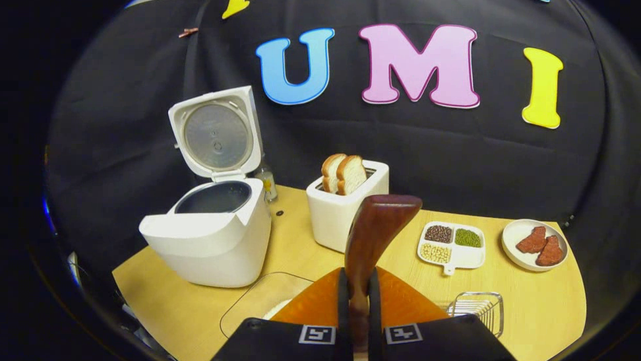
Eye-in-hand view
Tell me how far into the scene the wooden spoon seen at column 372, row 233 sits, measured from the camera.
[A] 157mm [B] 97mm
[B]
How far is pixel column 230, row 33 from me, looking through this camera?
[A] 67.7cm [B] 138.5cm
[A]
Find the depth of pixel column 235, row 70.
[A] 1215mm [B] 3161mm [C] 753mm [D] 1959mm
[C]
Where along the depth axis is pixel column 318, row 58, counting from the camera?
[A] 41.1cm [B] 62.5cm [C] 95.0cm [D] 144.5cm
[B]
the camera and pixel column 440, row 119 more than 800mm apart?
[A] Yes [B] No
[B]
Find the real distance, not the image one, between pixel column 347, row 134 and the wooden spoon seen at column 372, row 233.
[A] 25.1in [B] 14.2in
[A]
